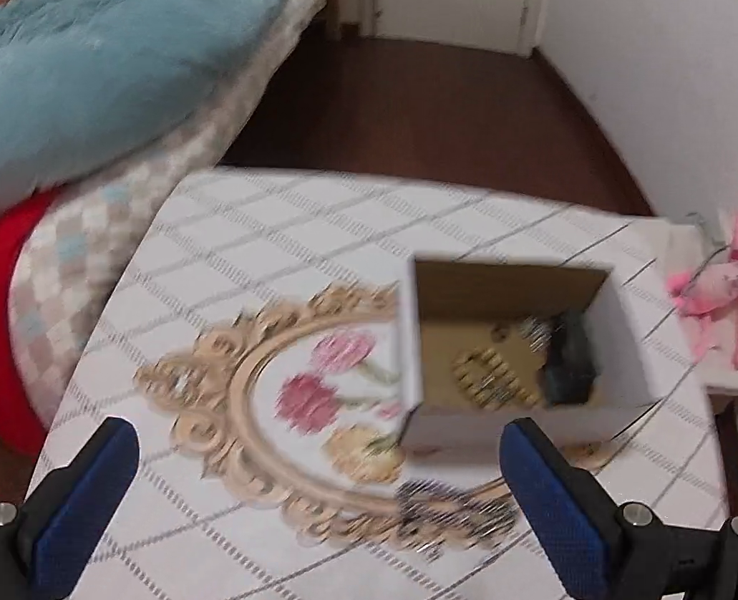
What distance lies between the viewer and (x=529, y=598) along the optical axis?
22.0 cm

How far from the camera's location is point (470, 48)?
1972 millimetres

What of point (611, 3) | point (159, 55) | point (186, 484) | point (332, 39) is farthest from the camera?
point (332, 39)

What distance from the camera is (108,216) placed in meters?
0.381

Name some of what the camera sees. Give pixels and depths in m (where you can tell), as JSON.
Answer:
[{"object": "pink plush toy", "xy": [728, 278]}, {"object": "blue blanket", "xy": [48, 93], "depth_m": 0.317}, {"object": "open white cardboard box", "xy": [477, 428], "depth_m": 0.249}, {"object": "gold bead bracelet", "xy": [492, 376]}]

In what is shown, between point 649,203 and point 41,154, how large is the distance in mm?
1399

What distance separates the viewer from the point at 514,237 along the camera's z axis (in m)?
0.419

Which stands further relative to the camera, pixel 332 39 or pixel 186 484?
pixel 332 39

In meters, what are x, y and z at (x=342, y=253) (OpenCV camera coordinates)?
(-0.023, -0.042, 0.390)

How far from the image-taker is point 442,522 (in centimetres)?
25.2

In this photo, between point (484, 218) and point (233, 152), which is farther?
point (233, 152)

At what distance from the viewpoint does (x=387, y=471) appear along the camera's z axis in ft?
0.890

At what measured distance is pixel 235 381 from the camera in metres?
0.303

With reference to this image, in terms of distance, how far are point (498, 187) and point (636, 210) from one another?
0.464 meters

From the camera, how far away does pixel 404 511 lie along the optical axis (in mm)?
255

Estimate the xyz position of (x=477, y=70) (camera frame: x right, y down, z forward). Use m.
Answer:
(0.517, -1.031, 1.765)

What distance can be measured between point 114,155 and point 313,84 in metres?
1.321

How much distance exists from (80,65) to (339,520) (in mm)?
496
